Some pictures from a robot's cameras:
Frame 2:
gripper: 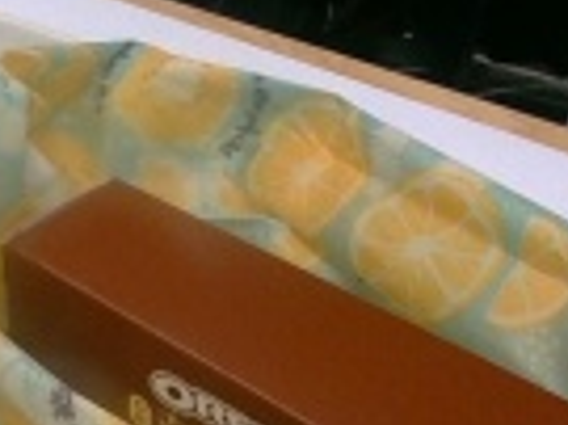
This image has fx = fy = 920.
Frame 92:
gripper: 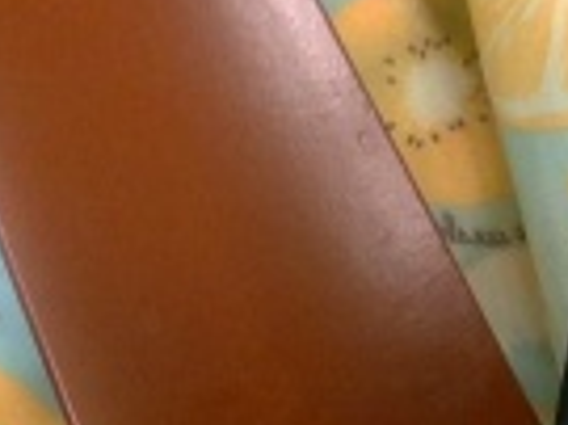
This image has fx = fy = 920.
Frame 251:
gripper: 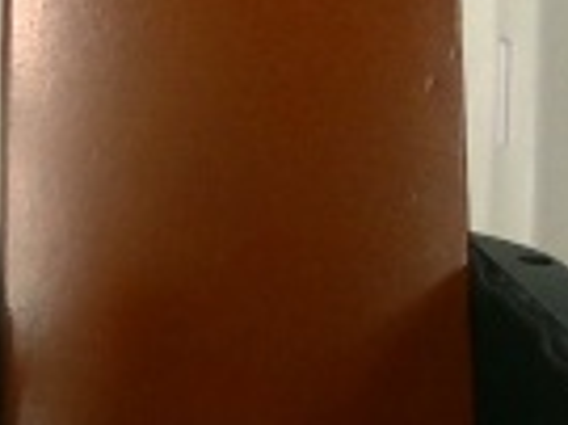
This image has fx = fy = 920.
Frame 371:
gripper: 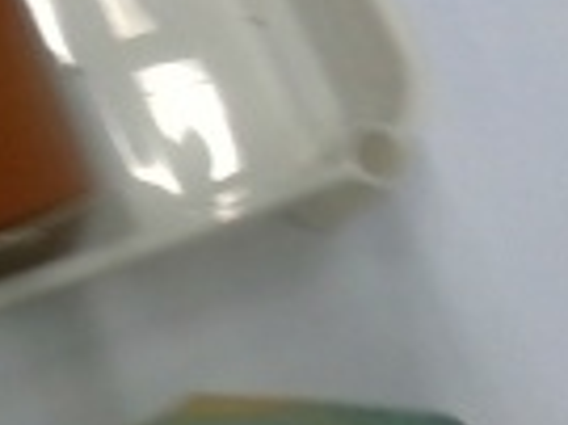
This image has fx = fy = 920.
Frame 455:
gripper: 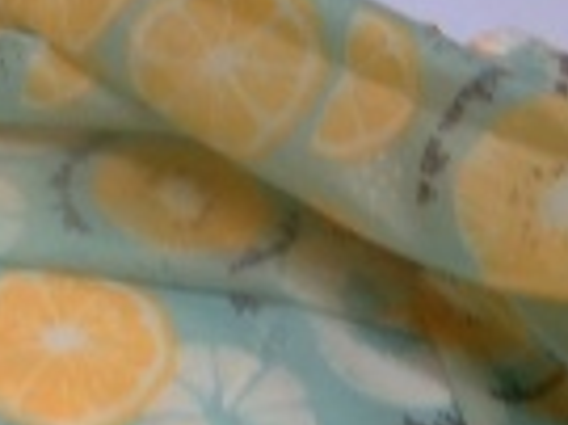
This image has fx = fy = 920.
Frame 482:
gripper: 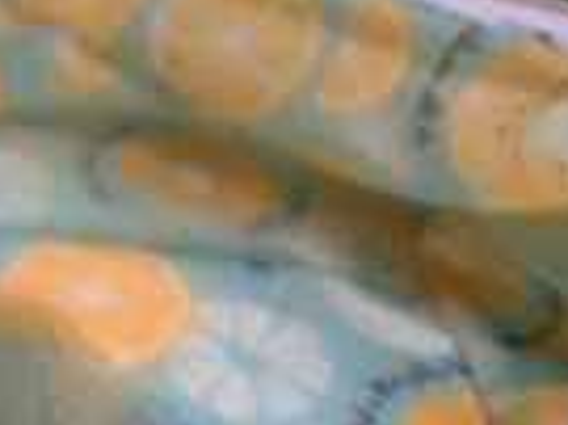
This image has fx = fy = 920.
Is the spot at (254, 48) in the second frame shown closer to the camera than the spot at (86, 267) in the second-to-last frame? Yep.
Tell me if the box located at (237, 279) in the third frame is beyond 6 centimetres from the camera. Yep.
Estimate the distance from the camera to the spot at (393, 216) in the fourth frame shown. About 26.3 centimetres.
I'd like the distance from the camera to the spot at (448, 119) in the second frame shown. About 17.5 centimetres.
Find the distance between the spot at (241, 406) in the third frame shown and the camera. About 8.0 centimetres.
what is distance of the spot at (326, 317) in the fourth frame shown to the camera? About 24.6 centimetres.
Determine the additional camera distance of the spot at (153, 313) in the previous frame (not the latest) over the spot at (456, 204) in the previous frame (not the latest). About 3.3 centimetres.
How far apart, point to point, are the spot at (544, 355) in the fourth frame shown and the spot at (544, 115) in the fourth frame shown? About 7.3 centimetres.
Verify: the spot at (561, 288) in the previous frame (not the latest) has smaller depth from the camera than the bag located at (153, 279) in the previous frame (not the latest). Yep.
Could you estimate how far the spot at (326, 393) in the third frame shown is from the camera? About 8.2 centimetres.
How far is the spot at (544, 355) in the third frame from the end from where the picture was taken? About 26.6 centimetres.
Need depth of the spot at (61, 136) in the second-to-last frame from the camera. About 25.1 centimetres.
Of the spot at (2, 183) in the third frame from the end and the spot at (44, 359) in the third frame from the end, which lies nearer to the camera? The spot at (2, 183) in the third frame from the end.
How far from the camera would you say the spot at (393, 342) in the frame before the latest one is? About 23.8 centimetres.
